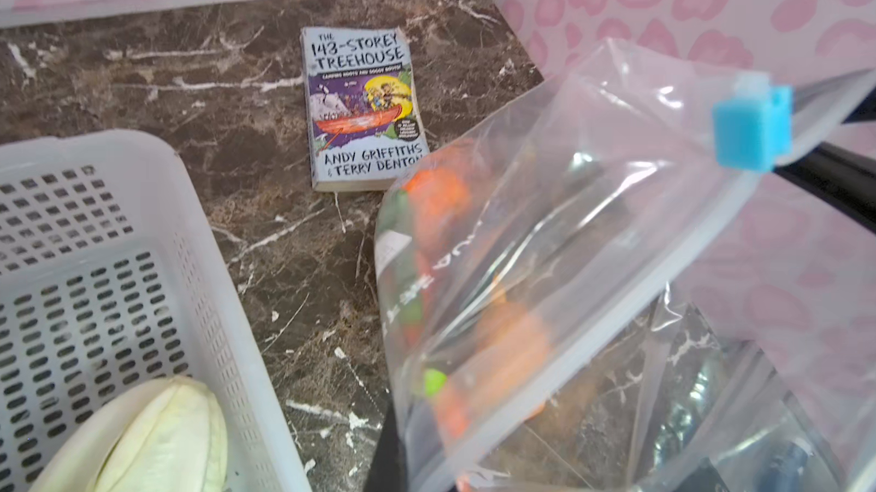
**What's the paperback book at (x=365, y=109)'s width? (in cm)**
12.8 cm

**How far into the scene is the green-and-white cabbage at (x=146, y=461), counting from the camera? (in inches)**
8.2 in

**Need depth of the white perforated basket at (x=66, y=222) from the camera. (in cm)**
26.0 cm

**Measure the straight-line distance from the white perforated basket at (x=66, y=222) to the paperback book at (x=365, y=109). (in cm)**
27.9 cm

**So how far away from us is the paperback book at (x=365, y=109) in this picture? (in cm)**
42.5 cm

